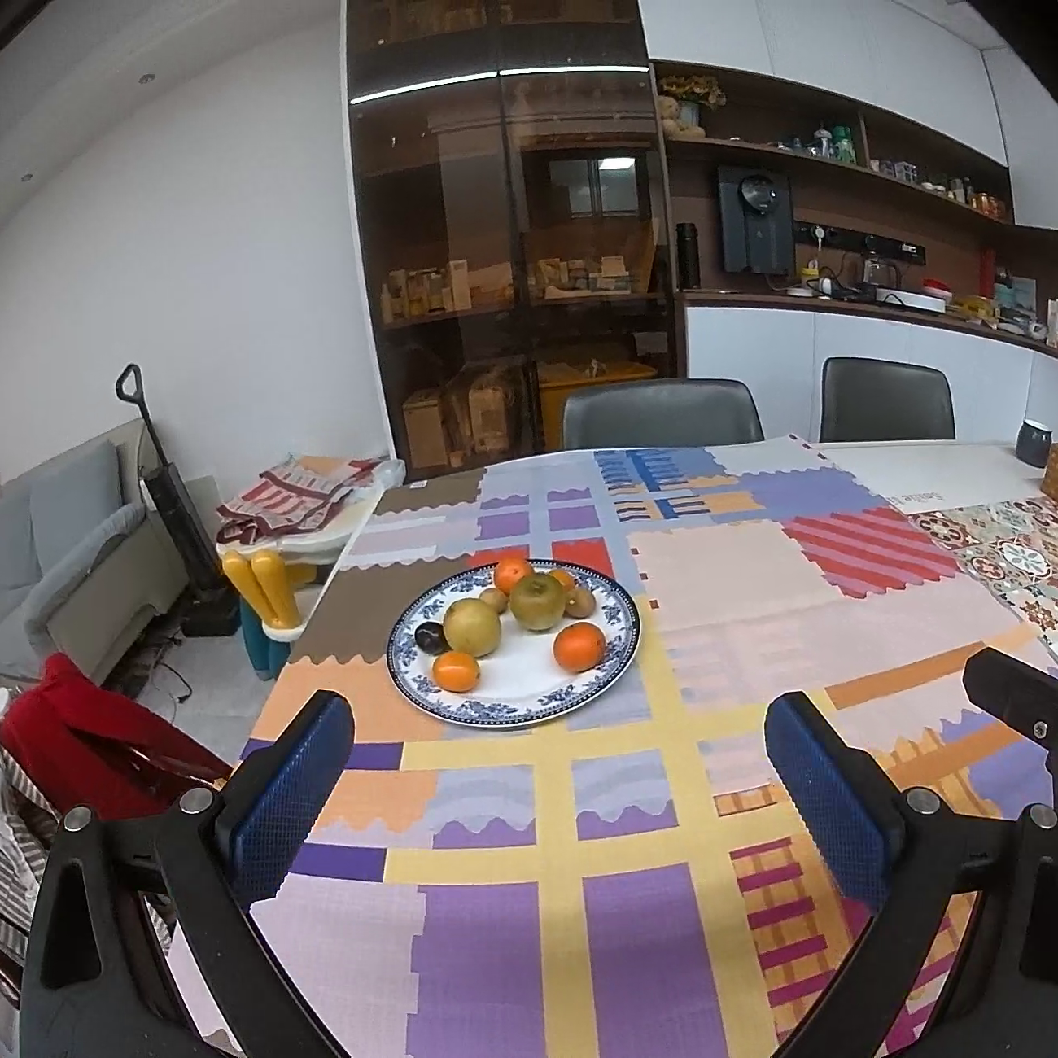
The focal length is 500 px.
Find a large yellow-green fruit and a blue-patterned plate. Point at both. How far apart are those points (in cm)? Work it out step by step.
Large yellow-green fruit: at (472, 626), depth ≈ 39.3 cm
Blue-patterned plate: at (522, 688), depth ≈ 37.5 cm
Offset across the image ≈ 6.1 cm
Depth offset = 39.3 - 37.5 = 1.8 cm
Total distance = √(offset across the image² + depth offset²) = √(6.1² + 1.8²) = 6.4 cm
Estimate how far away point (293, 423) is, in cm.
161.0
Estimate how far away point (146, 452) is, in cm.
144.2
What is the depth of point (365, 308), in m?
1.163
